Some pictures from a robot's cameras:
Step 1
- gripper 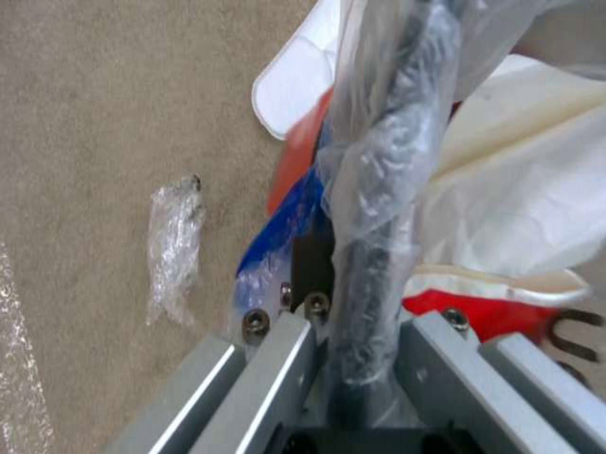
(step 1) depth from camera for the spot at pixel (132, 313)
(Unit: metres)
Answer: Looks like 0.386 metres.
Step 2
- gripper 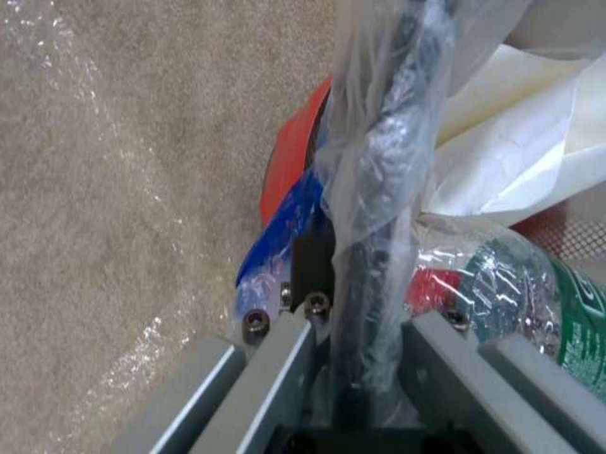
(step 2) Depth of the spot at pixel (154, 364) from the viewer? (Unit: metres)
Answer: The depth is 0.369 metres.
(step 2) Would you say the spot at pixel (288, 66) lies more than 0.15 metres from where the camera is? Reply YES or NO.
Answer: YES
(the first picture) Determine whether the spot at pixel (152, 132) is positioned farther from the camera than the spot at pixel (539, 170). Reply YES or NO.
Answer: YES
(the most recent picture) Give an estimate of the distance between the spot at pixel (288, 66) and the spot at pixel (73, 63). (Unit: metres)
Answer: Around 0.221 metres, point to point.
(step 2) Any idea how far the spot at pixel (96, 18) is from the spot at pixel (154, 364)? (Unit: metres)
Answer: Approximately 0.291 metres.
